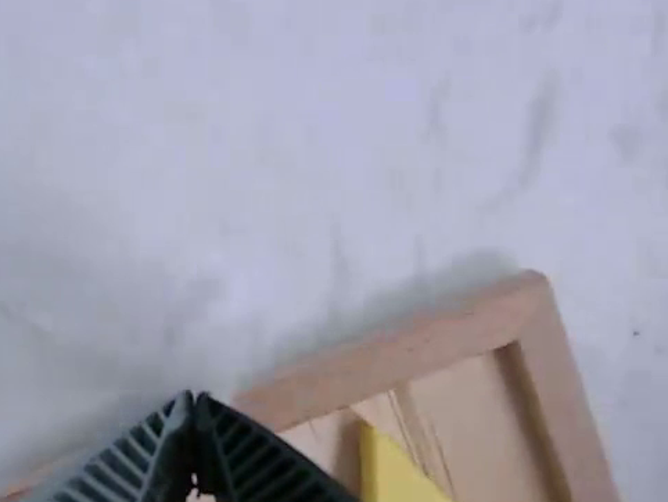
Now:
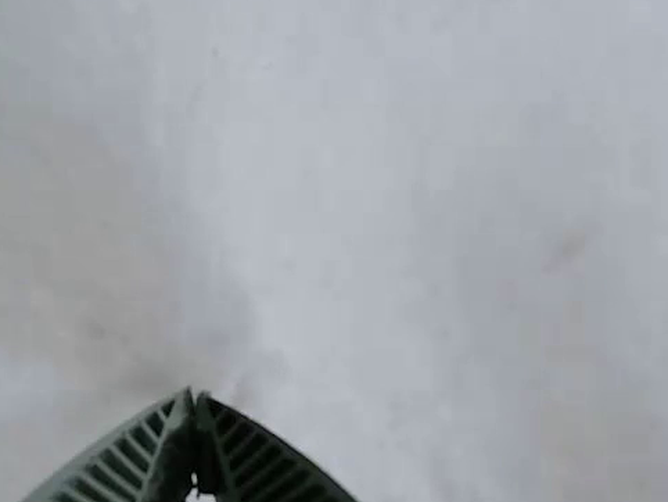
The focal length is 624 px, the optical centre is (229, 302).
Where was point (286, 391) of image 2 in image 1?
out of view
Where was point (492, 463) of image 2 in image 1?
[41, 264]
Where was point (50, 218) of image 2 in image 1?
out of view
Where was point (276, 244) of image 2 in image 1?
out of view
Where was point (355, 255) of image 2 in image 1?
out of view
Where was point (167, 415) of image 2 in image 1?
on the gripper
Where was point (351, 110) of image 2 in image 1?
out of view
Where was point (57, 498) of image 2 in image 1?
on the gripper
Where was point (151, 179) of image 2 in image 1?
out of view
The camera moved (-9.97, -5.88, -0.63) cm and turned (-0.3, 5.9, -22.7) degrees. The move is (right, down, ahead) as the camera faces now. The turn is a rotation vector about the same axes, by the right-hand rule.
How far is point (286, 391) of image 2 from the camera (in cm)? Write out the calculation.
Same point in image 1: out of view, so can't triangulate
Estimated depth ≈ 12.7 cm
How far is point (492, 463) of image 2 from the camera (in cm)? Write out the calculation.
Same point in image 1: (41, 264)
Lens distortion: small
Corrected for the turn = (41, 264) rotated by (0.3, -5.9, 22.7) degrees = (1, 174)
Disparity in x = 1 - 492 = -491 px
Pixels from centre = 1 - 229 = -228 px
Depth = (focal length · move right - pixels from centre · move ahead) / disparity = (624 · (-9.97) - (-228) · (-0.63)) / (-491) = (-6221.28 - 143.64) / (-491) = -6364.92 / (-491) = 13.0 cm
